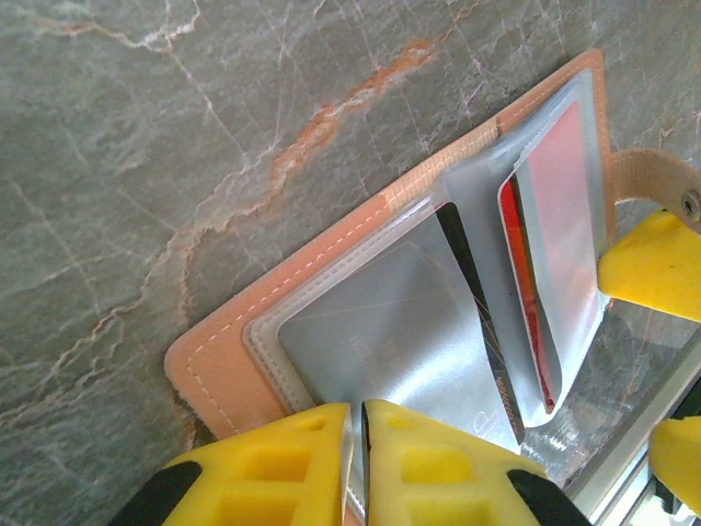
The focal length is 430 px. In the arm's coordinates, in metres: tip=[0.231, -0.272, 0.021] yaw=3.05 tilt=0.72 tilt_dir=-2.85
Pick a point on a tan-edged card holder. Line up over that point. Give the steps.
Tan-edged card holder: pixel (223, 366)
Where the gripper would land: (321, 403)
Error right in the picture ≈ -0.023 m
Error up in the picture ≈ 0.017 m
Picture right, in the arm's axes = (cos(yaw), sin(yaw)) = (cos(3.05), sin(3.05)) = (-0.996, 0.091)
Picture up, in the arm's axes = (-sin(yaw), cos(yaw)) = (-0.091, -0.996)
Move = error right · picture right + error up · picture up = -0.023 · (-0.996, 0.091) + 0.017 · (-0.091, -0.996) = (0.021, -0.019) m
Target = tip + move = (0.231, -0.272) + (0.021, -0.019) = (0.252, -0.291) m
Length of the move = √(0.021² + (-0.019)²) = 0.028 m
Lined up before the move (within 0.02 m)? 0.028 ≥ 0.02, so no
